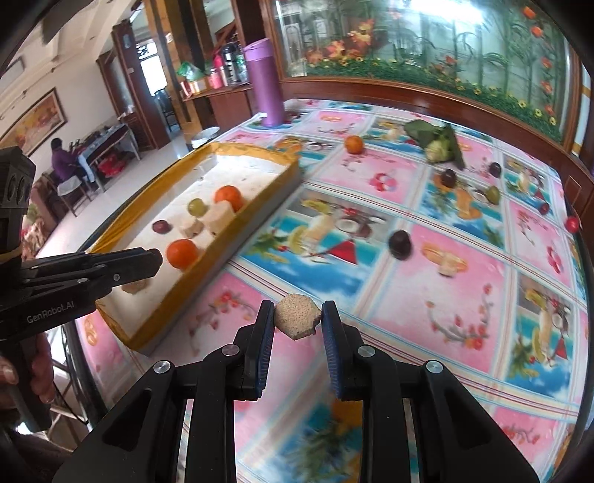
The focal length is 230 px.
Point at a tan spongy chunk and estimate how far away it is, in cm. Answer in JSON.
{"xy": [297, 321], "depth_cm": 10.7}
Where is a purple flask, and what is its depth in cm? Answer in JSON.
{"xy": [265, 85], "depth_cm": 40.7}
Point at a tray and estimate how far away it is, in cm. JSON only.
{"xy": [260, 219], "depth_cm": 25.0}
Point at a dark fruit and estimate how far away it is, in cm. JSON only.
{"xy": [400, 243], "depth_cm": 18.9}
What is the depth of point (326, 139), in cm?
38.9
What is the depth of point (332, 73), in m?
1.024
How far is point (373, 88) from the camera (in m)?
0.935
